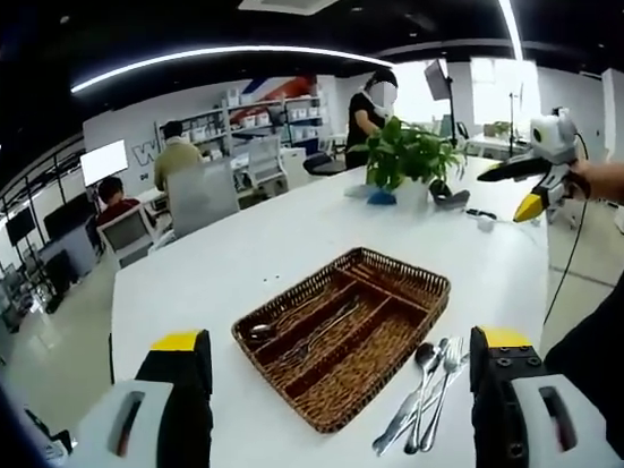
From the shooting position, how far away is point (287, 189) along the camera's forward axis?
315.9 cm

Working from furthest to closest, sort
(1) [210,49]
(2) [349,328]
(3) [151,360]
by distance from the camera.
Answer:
(1) [210,49] → (2) [349,328] → (3) [151,360]

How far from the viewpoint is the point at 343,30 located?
3.083m

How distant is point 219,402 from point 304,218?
2.356 ft

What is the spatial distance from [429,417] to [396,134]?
827mm

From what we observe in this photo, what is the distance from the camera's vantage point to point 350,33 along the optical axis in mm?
3230

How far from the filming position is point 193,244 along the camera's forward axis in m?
0.870

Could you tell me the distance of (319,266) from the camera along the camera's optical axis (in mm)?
607

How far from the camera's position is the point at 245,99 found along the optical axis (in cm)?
445.9

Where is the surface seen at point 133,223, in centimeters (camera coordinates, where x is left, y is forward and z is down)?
(139.8, 145.7, -6.9)

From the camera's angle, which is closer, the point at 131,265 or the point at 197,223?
the point at 131,265

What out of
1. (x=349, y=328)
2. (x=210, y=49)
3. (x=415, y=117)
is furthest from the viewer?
(x=415, y=117)

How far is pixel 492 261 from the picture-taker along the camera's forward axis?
475mm

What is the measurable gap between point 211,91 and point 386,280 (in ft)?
17.075

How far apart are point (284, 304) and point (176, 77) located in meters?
5.064

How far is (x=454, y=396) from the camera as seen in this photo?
9.39 inches

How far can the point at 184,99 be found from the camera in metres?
3.728

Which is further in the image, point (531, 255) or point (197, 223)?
point (197, 223)

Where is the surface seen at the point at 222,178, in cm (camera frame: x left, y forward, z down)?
(56.6, 139.0, -34.3)

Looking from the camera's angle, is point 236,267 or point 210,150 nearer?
point 236,267

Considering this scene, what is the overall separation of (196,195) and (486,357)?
1.540 m

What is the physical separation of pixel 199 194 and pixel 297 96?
16.023ft

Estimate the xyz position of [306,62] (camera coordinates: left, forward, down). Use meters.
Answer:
(0.229, 4.712, -4.165)
